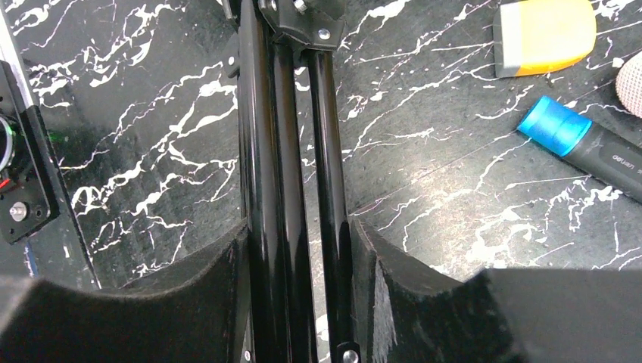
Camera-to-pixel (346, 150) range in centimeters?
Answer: 25.2
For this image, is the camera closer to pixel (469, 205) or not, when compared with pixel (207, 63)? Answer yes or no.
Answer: yes
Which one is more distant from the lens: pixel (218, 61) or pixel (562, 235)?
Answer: pixel (218, 61)
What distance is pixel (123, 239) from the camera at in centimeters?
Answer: 30.3
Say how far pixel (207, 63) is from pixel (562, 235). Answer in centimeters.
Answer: 30.4
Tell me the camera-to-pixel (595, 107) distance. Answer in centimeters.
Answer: 20.9
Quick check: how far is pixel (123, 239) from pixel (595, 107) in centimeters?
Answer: 38.6
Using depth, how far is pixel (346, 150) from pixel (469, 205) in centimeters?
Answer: 9.6
